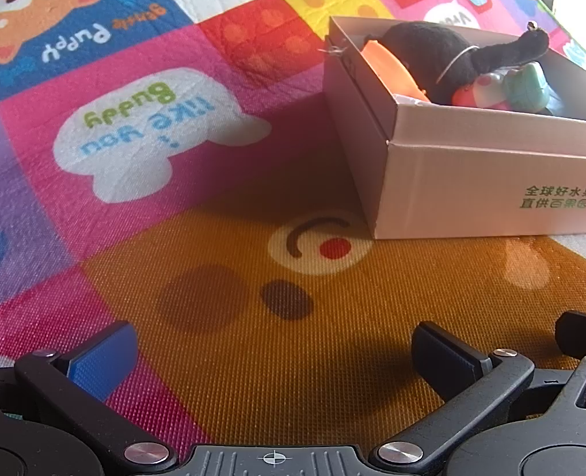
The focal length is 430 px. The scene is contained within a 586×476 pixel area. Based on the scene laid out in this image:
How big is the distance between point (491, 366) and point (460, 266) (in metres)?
0.105

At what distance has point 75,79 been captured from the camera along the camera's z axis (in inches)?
11.90

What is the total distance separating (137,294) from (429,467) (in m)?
0.145

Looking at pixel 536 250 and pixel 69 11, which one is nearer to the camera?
pixel 536 250

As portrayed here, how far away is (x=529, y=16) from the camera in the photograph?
485 millimetres

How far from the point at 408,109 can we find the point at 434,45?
0.433 ft

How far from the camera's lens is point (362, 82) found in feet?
0.696

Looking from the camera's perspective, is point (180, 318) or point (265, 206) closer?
point (180, 318)

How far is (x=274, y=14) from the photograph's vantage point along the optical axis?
38.3cm

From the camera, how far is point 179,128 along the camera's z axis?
297 millimetres

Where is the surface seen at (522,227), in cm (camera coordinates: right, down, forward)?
(12.1, -0.5, 20.4)

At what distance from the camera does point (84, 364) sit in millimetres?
99

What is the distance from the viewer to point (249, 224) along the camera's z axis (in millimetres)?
214

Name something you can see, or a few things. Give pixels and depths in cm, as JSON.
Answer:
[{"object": "play mat", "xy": [156, 132], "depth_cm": 29.2}, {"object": "teal toy", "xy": [525, 89], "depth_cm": 21.7}, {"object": "pale cardboard box", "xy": [519, 195], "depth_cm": 19.1}, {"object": "black plush toy", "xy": [444, 60], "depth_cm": 25.4}]

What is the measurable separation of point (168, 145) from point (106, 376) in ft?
0.645

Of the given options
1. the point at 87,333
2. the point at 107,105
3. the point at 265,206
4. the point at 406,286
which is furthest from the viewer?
the point at 107,105

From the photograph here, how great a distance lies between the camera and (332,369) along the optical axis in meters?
0.150

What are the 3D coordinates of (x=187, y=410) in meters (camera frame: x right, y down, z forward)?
(-0.035, 0.059, 0.135)
